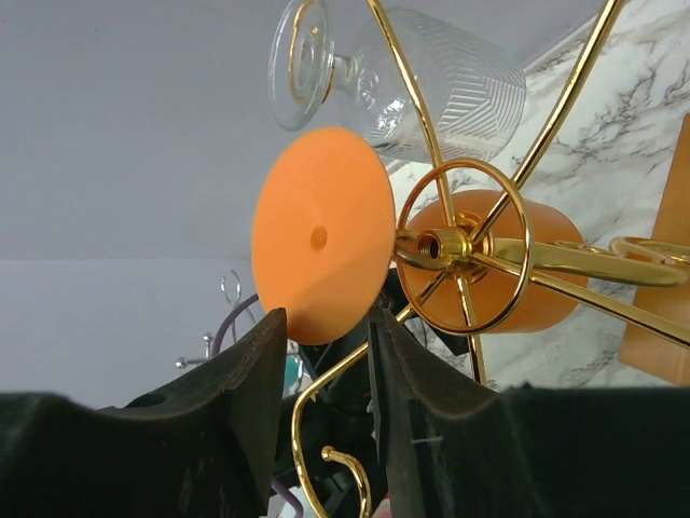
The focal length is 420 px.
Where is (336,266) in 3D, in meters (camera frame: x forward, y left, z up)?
(0.139, 0.004, -0.001)

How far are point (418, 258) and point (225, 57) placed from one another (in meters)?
0.372

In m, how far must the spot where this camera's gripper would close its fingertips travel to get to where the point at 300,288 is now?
0.015

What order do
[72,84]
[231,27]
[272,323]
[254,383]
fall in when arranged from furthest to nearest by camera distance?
1. [72,84]
2. [231,27]
3. [272,323]
4. [254,383]

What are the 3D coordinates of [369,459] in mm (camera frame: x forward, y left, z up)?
(363, -18, -170)

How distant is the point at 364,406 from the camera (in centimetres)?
34.7

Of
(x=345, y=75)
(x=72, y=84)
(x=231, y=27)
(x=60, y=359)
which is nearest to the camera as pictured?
(x=345, y=75)

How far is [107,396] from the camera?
78.8cm

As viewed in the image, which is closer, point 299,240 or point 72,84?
point 299,240

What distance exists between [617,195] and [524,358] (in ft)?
0.636

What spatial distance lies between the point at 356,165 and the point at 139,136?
464 mm

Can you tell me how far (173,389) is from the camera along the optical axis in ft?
0.264

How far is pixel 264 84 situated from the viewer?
0.456m

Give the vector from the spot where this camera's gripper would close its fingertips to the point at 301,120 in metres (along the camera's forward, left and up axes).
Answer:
(0.031, 0.014, 0.080)

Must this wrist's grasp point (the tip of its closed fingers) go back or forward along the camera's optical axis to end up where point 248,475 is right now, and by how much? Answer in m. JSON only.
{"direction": "back", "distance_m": 0.065}

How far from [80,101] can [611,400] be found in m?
0.530

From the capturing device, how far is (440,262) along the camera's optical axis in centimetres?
13.0

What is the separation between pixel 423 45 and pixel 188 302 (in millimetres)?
852

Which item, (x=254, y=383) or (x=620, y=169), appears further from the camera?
(x=620, y=169)

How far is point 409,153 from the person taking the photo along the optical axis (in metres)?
0.213

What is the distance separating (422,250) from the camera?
0.135 meters

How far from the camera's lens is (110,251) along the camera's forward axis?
83.1 centimetres

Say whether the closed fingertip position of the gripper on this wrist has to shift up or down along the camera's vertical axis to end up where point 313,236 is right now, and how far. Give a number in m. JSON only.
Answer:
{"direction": "up", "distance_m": 0.028}

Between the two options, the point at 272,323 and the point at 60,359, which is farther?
the point at 60,359

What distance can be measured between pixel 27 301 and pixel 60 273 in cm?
7.4

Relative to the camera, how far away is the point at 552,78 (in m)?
0.445

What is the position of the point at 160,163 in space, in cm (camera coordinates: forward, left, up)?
(57.0, 25.6, 13.4)
